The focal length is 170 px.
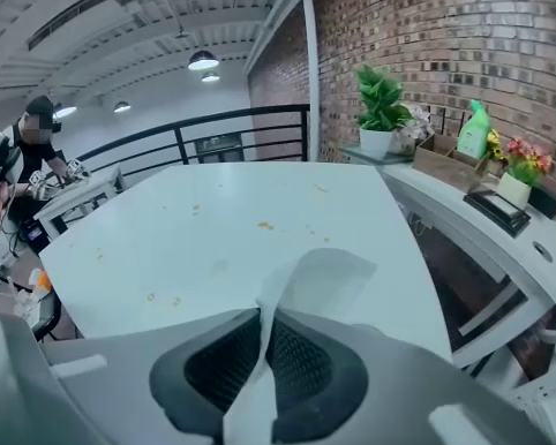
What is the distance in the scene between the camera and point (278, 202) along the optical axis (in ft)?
1.06

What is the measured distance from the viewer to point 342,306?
14.9 cm

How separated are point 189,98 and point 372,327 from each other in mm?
6527

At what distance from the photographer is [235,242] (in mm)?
237

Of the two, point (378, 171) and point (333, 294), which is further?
point (378, 171)

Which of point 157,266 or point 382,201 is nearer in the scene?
point 157,266

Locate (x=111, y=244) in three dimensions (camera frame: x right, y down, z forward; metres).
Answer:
(-0.312, 0.044, 0.243)

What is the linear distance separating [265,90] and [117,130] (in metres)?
4.77

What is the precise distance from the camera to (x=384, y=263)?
188mm

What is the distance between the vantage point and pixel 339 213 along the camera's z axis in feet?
0.92

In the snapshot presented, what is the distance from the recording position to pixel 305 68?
1688 millimetres

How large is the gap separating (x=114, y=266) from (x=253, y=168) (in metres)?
0.42

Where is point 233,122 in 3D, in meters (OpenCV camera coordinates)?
(-1.495, -3.460, 5.369)

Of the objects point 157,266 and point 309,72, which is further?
point 309,72

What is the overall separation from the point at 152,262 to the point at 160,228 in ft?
0.29

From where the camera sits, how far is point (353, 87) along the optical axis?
114.2 centimetres

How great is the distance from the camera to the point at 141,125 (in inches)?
160.26

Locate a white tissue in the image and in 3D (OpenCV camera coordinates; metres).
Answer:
[322,279], at (0.043, 0.055, 0.161)
